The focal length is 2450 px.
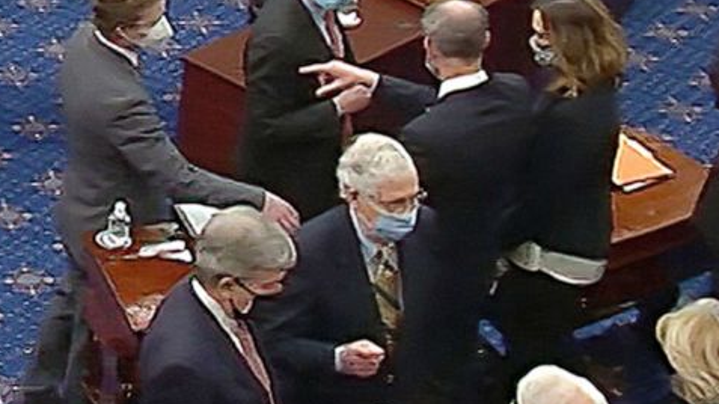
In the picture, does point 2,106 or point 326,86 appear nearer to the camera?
point 326,86

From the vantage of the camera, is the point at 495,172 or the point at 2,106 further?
the point at 2,106

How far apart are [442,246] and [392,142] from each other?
1.49ft

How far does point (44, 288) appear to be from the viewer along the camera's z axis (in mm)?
8091

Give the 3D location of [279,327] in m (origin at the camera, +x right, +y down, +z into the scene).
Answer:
(-0.19, 0.30, 5.95)

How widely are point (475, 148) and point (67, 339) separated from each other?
1577 mm

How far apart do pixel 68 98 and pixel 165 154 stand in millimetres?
307

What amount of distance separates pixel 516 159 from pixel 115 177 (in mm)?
1124

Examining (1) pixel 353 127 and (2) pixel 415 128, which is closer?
(2) pixel 415 128

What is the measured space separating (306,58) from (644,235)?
3.75 ft

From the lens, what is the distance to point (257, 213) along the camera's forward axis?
5539 millimetres

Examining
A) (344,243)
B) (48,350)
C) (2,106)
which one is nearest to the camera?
(344,243)

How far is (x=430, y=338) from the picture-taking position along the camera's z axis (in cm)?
635

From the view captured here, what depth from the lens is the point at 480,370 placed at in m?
6.67

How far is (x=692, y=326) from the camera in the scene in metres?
5.28

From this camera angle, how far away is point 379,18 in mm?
8343

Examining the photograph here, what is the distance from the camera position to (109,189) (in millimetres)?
6728

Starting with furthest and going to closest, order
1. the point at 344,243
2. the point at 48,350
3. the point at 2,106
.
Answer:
the point at 2,106 → the point at 48,350 → the point at 344,243

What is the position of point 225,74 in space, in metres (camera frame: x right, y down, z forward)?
(-0.44, -0.41, 7.97)

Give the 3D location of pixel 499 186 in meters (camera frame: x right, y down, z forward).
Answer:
(0.37, -0.04, 6.39)

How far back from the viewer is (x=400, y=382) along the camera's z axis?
6273mm

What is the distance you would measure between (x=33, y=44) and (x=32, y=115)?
1.84ft

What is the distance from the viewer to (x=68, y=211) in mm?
6809
